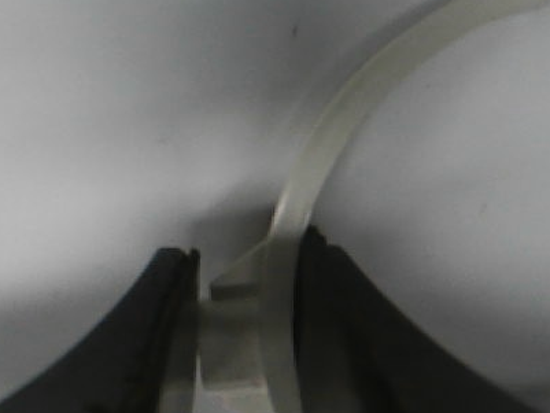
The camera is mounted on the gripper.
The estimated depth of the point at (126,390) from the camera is 73 millimeters.
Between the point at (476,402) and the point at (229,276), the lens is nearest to the point at (476,402).
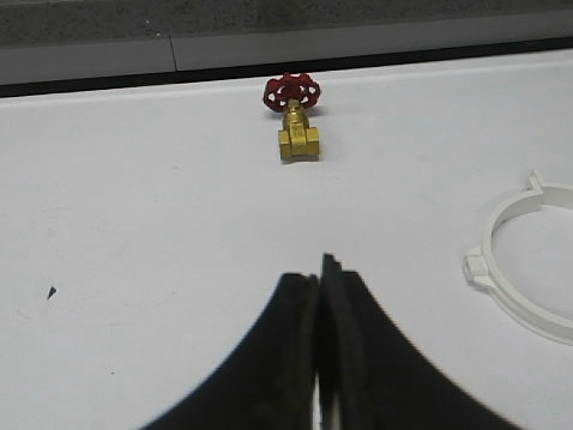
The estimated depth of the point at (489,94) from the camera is 540 millimeters.
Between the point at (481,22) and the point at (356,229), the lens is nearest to the point at (356,229).
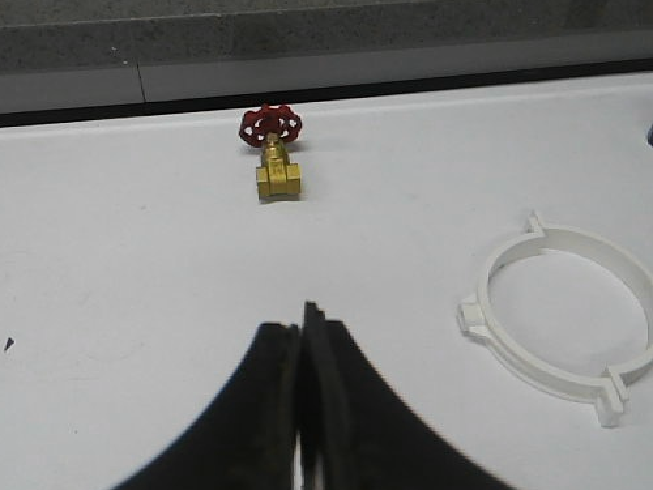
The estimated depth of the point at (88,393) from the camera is 389 millimeters.
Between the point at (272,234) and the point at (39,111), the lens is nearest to the point at (272,234).
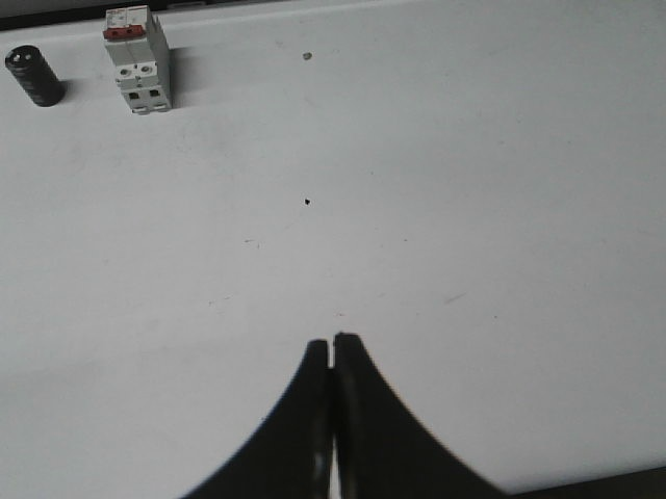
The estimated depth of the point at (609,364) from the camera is 350 millimeters.
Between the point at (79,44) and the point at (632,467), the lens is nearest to the point at (632,467).
